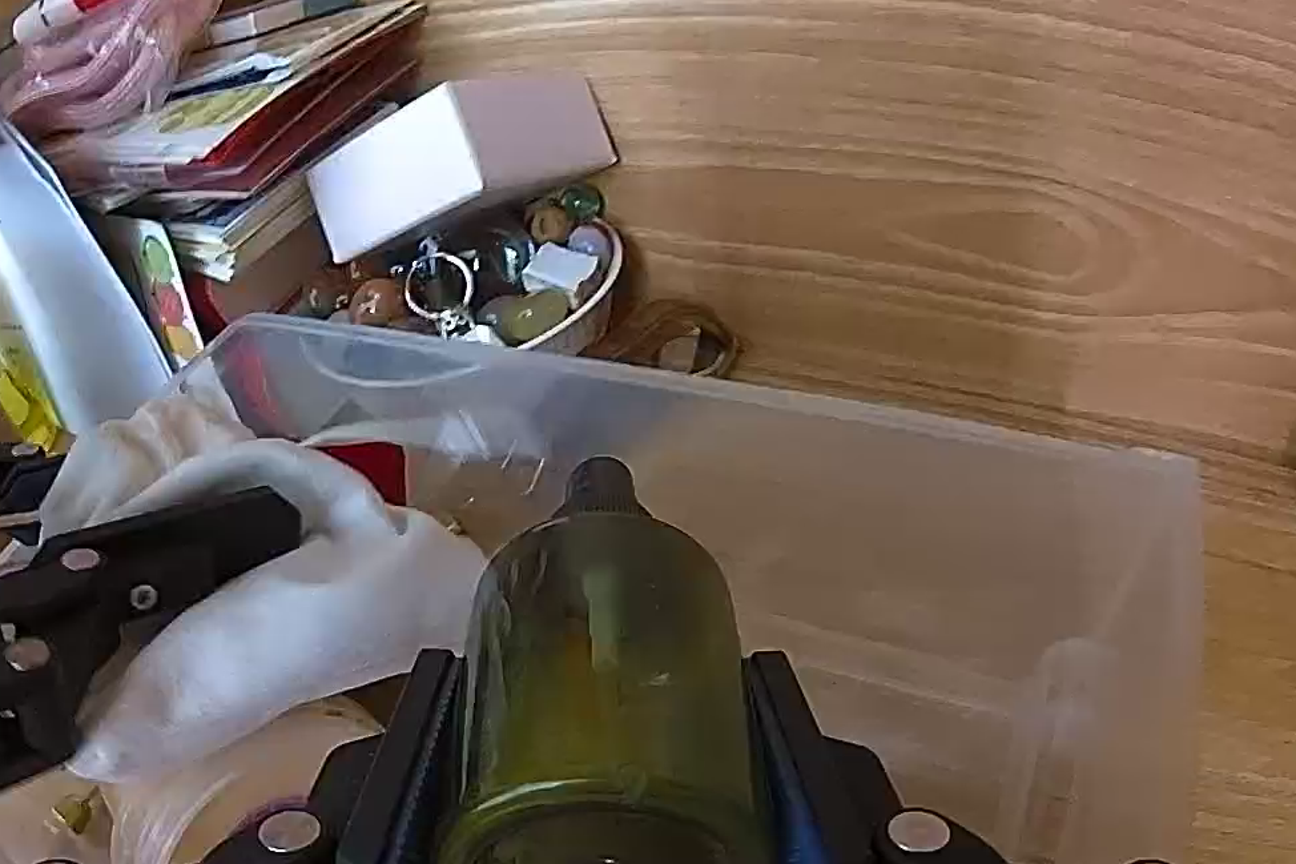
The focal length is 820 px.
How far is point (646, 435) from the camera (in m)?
0.188
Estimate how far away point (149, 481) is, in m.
0.152
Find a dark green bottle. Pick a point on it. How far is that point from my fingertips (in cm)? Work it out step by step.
Where the fingertips would meet: at (601, 703), depth: about 12.9 cm
Dark green bottle: at (604, 831), depth: about 8.5 cm
Forward = object depth - fingertip depth = 8.5 - 12.9 = -4.4 cm
Right of the fingertips: about 0.0 cm
Down from the fingertips: about 0.3 cm
Total distance = sqrt(forward^2 + right^2 + down^2) = sqrt((-4.4)^2 + 0.0^2 + 0.3^2) = 4.4 cm
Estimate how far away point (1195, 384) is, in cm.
21.6
